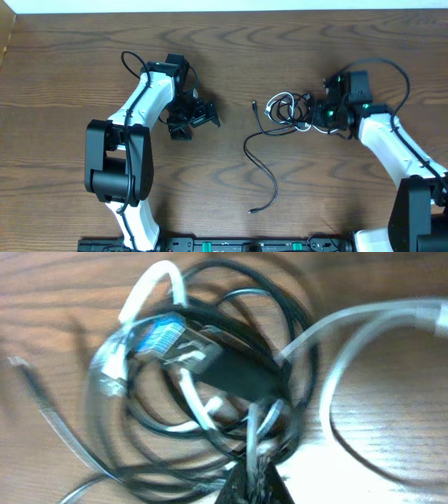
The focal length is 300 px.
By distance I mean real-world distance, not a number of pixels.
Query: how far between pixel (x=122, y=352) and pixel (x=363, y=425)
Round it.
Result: 0.15 m
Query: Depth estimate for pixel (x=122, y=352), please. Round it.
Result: 0.20 m
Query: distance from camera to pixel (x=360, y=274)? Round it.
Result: 0.13 m
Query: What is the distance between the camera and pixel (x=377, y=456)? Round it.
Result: 0.14 m
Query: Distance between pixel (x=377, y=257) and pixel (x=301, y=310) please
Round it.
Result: 0.04 m
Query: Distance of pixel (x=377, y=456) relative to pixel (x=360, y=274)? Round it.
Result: 0.09 m
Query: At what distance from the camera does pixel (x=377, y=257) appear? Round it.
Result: 0.13 m
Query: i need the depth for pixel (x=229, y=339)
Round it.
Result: 0.15 m
